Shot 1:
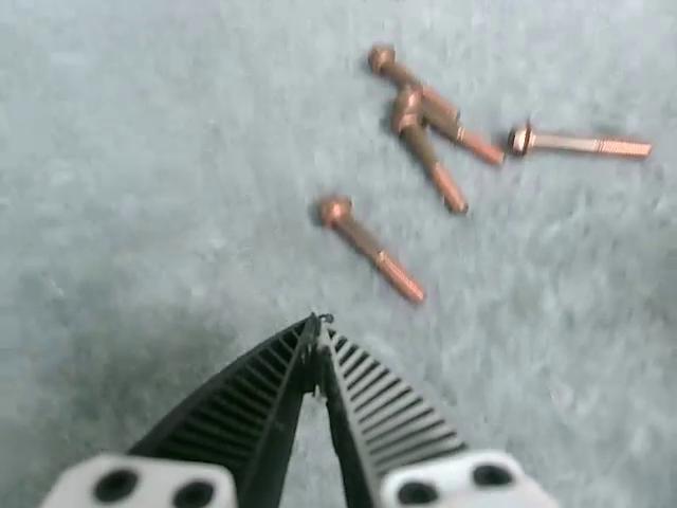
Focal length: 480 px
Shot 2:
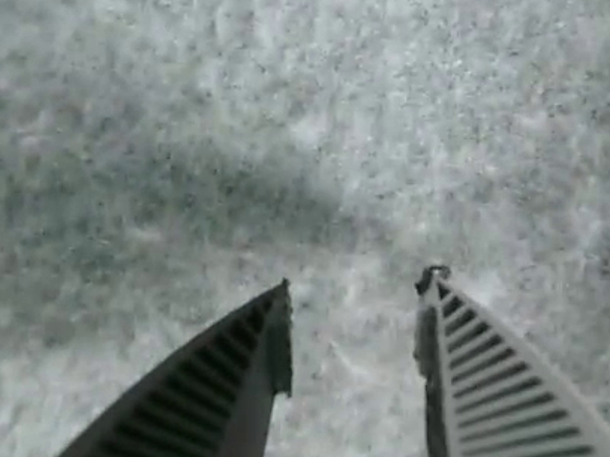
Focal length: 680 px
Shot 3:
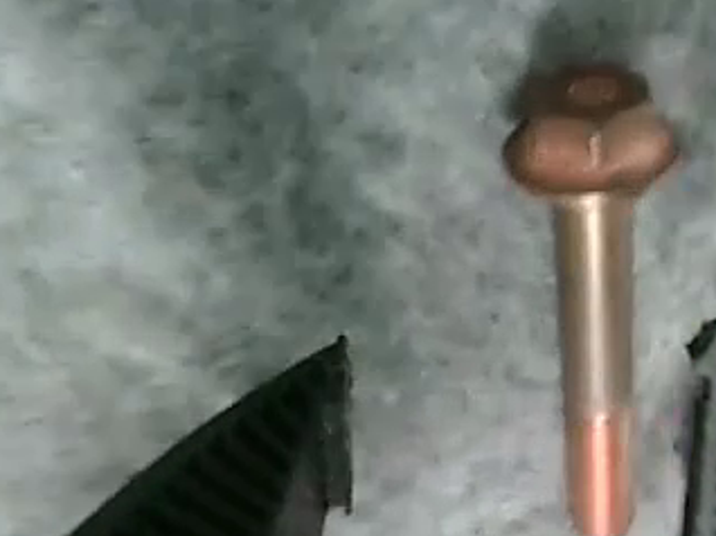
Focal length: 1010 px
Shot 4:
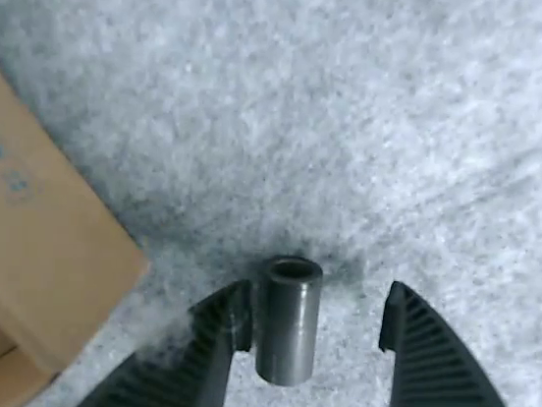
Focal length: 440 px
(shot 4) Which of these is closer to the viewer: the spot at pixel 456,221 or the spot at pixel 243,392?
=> The spot at pixel 456,221.
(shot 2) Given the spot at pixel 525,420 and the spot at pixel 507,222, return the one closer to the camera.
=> The spot at pixel 525,420.
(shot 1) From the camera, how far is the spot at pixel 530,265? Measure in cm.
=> About 24.0 centimetres.
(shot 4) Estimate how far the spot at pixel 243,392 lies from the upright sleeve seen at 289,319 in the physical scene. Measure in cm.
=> About 4.7 centimetres.
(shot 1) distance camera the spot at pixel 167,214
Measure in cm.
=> About 27.8 centimetres.
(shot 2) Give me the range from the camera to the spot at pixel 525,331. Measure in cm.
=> About 15.4 centimetres.
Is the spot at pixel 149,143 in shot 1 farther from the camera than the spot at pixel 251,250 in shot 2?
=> Yes.
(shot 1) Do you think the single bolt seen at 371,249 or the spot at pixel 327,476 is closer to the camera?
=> The spot at pixel 327,476.
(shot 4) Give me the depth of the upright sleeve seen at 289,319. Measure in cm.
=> About 12.2 centimetres.
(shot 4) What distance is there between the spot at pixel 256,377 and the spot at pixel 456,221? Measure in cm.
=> About 8.3 centimetres.
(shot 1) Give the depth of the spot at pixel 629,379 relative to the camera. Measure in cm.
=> About 20.8 centimetres.
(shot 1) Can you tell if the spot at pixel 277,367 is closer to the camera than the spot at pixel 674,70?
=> Yes.
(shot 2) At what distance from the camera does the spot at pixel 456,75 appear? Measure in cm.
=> About 15.3 centimetres.
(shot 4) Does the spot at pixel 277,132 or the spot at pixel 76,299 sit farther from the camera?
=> The spot at pixel 277,132.
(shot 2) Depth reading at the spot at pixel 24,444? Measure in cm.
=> About 14.3 centimetres.
